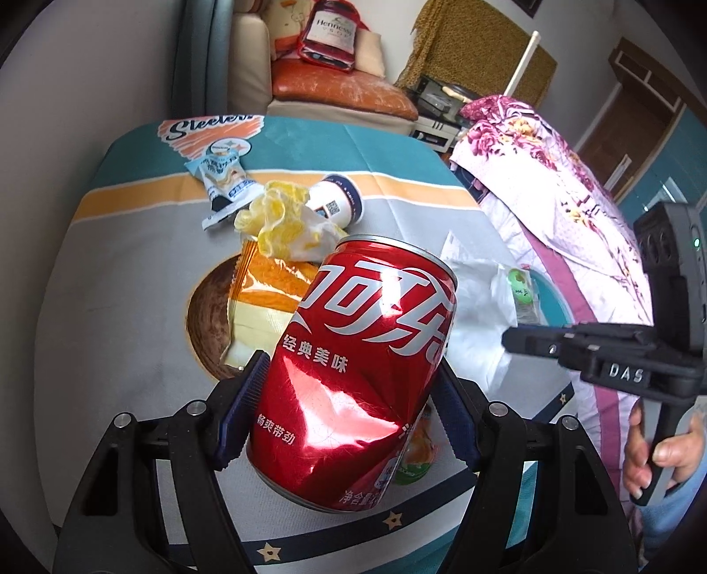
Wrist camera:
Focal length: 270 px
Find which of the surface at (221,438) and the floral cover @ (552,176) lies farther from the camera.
floral cover @ (552,176)
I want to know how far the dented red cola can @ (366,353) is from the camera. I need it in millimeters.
83
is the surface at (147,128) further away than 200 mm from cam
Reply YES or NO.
YES
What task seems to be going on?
Clearing litter off a table
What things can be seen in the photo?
Drink can, snack wrappers, paper cup, crumpled tissue, brown round plate, table, armchair, bed, handheld gripper
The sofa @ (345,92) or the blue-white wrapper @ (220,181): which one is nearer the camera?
blue-white wrapper
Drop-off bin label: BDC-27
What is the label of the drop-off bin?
BDC-27
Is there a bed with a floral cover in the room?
Yes, there is a bed with a floral cover on the right.
